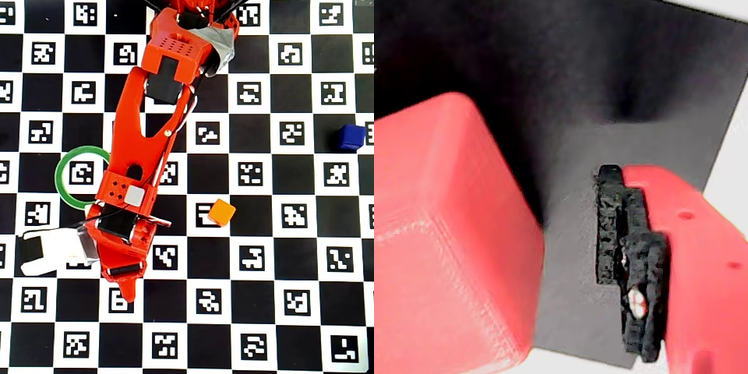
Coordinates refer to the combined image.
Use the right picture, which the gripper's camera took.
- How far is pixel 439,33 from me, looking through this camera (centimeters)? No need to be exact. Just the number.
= 10
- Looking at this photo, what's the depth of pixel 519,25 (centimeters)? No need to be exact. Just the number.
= 10
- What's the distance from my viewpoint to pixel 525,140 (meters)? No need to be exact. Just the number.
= 0.11
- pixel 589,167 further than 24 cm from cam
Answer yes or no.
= no
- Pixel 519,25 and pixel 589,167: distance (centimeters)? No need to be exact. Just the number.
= 3
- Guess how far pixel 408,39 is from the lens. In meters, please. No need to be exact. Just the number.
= 0.10
